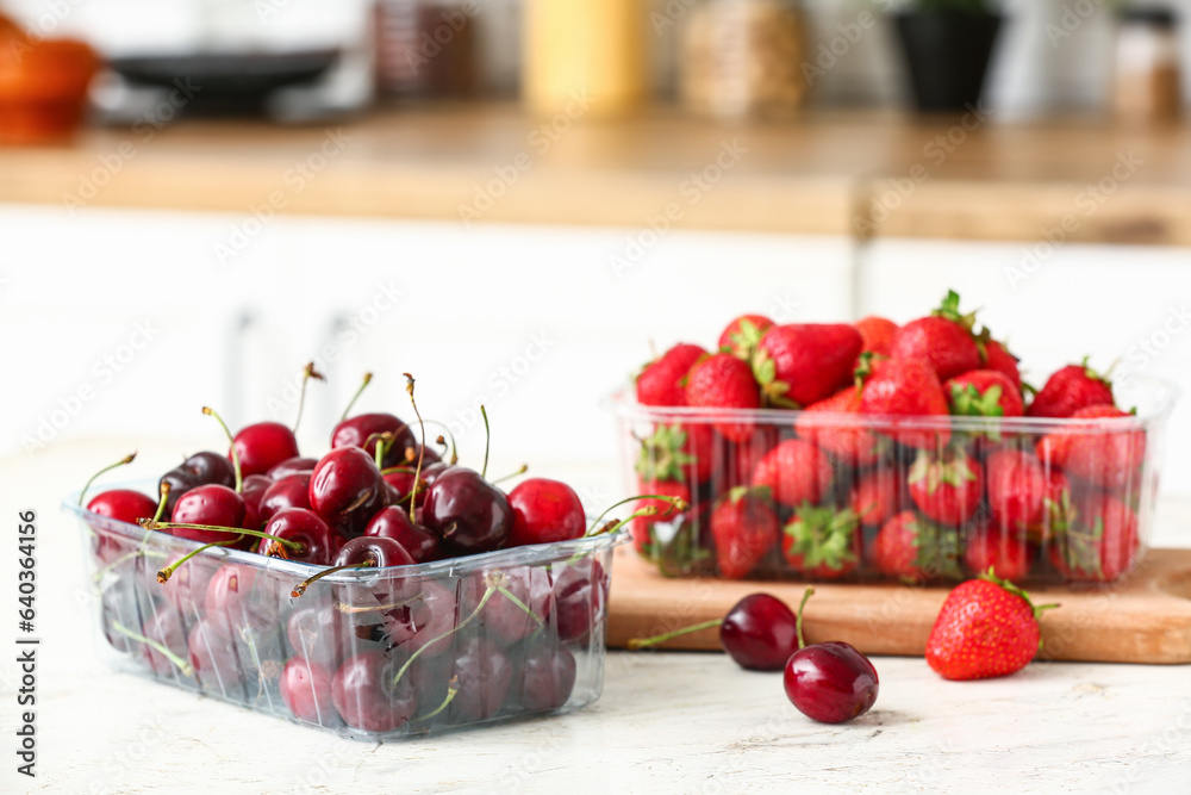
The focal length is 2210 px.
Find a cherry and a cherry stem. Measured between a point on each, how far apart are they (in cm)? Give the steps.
Cherry: pixel (829, 678), depth ≈ 64.6 cm
Cherry stem: pixel (628, 500), depth ≈ 65.2 cm
Gap in the image plane ≈ 7.9 cm
Depth gap = 65.2 − 64.6 = 0.6 cm
Distance = √(gap in the image plane² + depth gap²) = √(7.9² + 0.6²) = 7.9 cm
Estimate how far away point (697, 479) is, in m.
0.74
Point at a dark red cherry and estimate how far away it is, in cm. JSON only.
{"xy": [345, 490], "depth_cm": 63.5}
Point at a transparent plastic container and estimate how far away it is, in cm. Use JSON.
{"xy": [897, 492], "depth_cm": 72.5}
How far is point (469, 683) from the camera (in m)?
0.64
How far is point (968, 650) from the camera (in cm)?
68.2
